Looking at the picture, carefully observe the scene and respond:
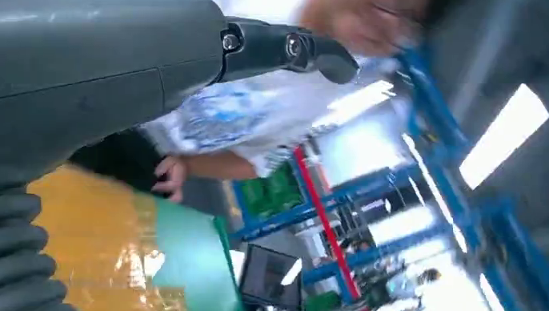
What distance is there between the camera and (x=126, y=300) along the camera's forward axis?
0.436 m

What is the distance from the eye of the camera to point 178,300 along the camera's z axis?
0.539 m

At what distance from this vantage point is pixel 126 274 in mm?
459

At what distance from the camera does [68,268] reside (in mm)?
375

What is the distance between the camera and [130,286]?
0.455 m

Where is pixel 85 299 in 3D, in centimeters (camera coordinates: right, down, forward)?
(-21.3, 16.2, 37.8)

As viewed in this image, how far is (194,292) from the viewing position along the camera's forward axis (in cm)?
60.1

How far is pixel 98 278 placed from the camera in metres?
0.412

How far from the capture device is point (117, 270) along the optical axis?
44.5cm

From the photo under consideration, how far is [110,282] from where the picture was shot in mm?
425
